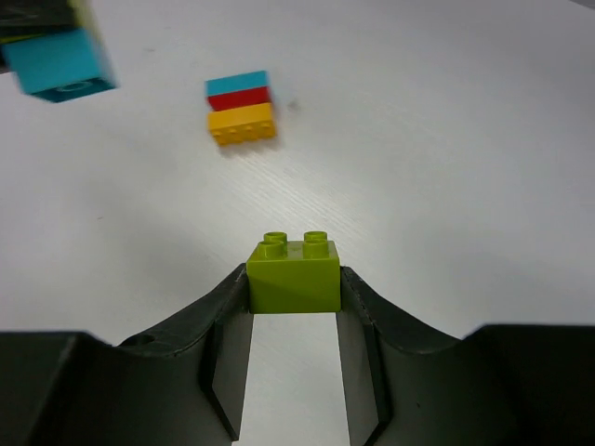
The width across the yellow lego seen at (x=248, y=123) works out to 3.1 centimeters.
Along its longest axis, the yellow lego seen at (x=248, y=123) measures 6.1 centimeters.
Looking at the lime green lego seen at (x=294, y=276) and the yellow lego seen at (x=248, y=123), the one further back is the yellow lego.
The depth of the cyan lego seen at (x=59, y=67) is 14.4 centimeters.
